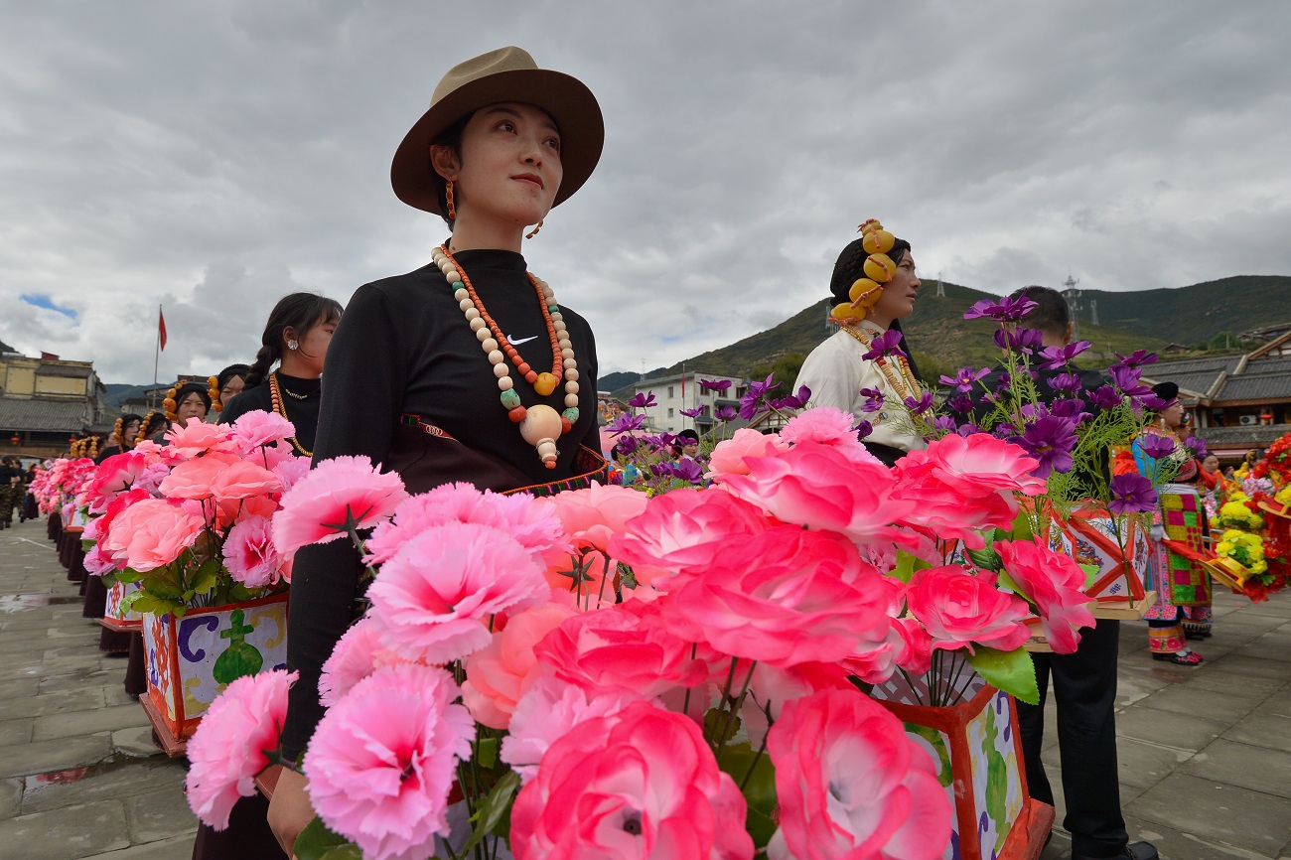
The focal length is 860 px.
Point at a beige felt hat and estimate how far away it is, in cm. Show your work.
Position in the image: (494, 90)
Edge pixels: (395, 153), (594, 98)
Apparent size = sqrt((594 - 395)^2 + (153 - 98)^2) = 206 px
Actual size: about 32.9 cm
Depth = focal length * actual size / apparent size = 860 * 32.9 / 206 = 137.3 cm
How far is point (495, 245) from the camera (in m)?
1.415
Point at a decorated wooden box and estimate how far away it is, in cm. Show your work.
Position in the image: (208, 656)
Edge pixels: (146, 708), (285, 605)
Apparent size = sqrt((285 - 146)^2 + (708 - 605)^2) = 173 px
Actual size: about 37.2 cm
Depth = focal length * actual size / apparent size = 860 * 37.2 / 173 = 184.9 cm
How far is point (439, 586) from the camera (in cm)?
58.7
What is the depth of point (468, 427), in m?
1.227
